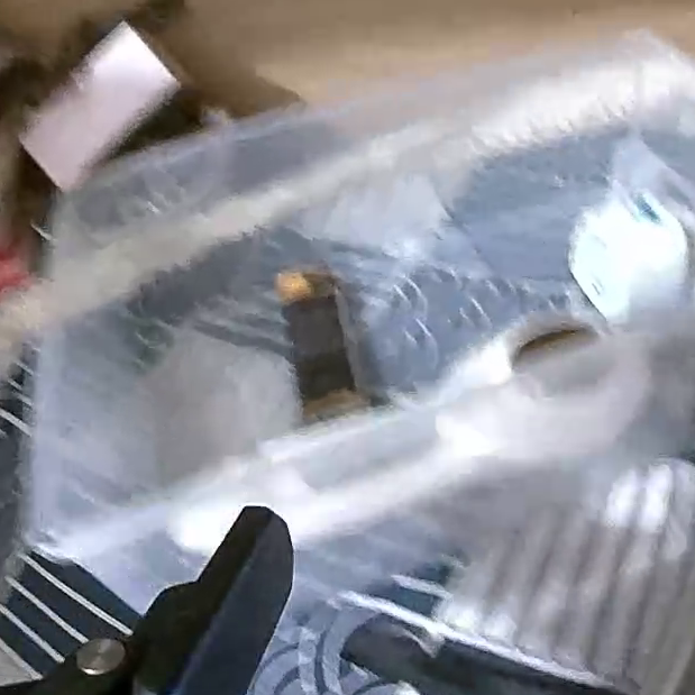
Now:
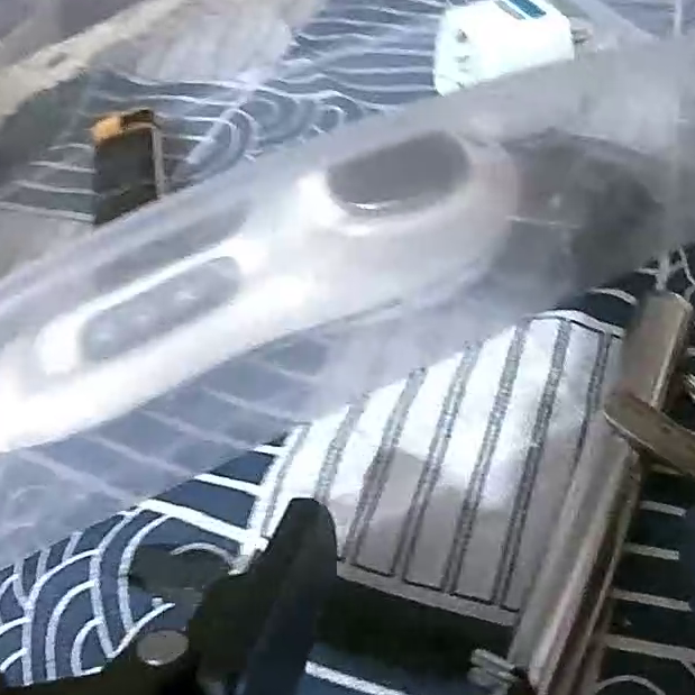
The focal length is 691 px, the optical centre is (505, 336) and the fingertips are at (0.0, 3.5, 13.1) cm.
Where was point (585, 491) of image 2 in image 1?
[691, 599]
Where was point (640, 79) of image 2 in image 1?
out of view
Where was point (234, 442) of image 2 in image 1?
[424, 555]
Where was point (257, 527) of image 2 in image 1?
[440, 619]
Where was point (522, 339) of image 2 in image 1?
[645, 485]
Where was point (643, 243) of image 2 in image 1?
out of view
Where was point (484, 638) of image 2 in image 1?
out of view
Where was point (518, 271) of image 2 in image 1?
[643, 430]
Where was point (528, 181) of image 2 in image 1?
[654, 366]
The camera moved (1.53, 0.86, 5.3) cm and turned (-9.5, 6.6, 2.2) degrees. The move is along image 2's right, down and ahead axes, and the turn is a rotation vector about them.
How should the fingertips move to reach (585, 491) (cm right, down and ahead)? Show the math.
In image 1: (691, 599)
Lens distortion: too large to triangulate
Depth by eye ~ 13.1 cm
Right of the camera = (x - centre x) * depth / focal length = (585 - 505) * 13.1 / 691 = 1.5 cm
Down from the camera = (y - centre y) * depth / focal length = (491 - 336) * 13.1 / 691 = 2.9 cm
From the fingertips = (right, down, depth) - fingertips = (1.5, 2.9, 13.1) - (0.0, 3.5, 13.1) = (1.5, -0.6, 0.0) cm
Is that point where the fingertips would close? yes
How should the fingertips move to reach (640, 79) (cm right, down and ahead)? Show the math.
In image 1: out of view, so can't triangulate
Depth by eye ~ 11.8 cm
Right of the camera ~ 2.5 cm
Down from the camera ~ -4.7 cm
From the fingertips = (right, down, depth) - fingertips = (2.5, -4.7, 11.8) - (0.0, 3.5, 13.1) = (2.5, -8.2, -1.3) cm
Is that point where the fingertips would close? no
